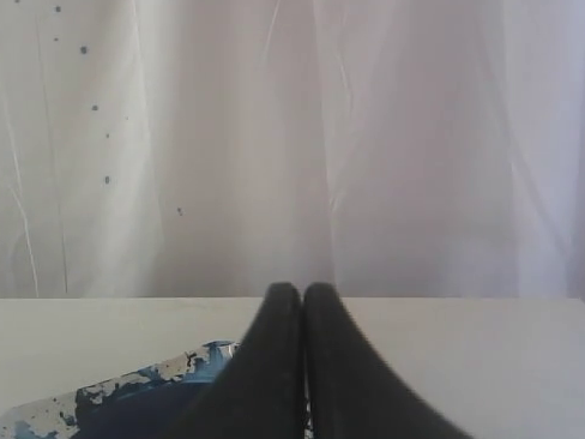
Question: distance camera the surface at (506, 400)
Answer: Approx. 55.2 cm

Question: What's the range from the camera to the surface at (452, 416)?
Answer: Approx. 53.0 cm

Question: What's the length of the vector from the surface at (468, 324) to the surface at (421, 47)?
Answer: Approx. 34.7 cm

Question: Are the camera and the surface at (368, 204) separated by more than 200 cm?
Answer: No

